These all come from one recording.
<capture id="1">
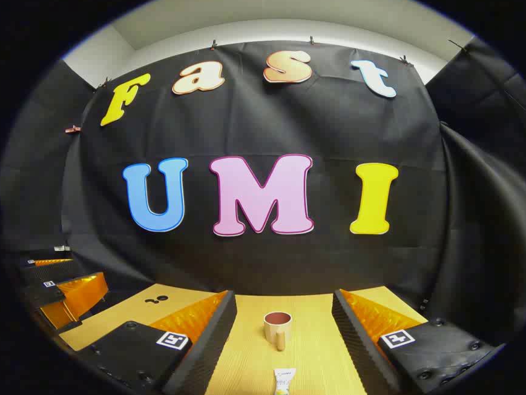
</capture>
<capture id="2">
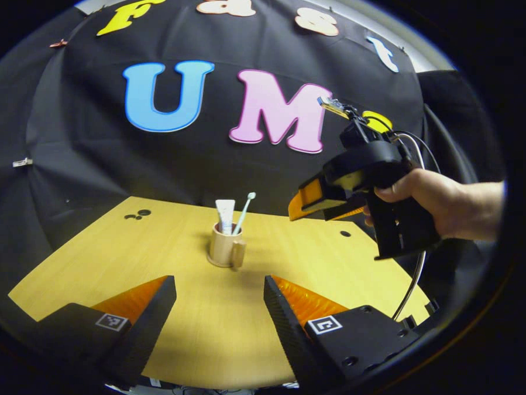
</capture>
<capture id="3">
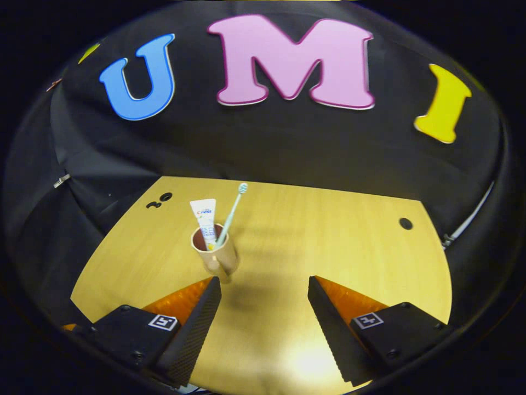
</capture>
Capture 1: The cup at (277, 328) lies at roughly 0.386 m from the camera.
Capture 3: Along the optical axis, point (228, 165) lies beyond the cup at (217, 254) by 0.279 m.
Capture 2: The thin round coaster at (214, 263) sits 0.428 m from the camera.
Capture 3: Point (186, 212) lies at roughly 0.531 m from the camera.
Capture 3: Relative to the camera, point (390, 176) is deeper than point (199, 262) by 0.063 m.
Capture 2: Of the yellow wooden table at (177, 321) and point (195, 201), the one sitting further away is point (195, 201).
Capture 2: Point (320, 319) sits 0.079 m from the camera.
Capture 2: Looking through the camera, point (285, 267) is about 0.476 m away.
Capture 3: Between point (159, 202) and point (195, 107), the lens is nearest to point (195, 107).
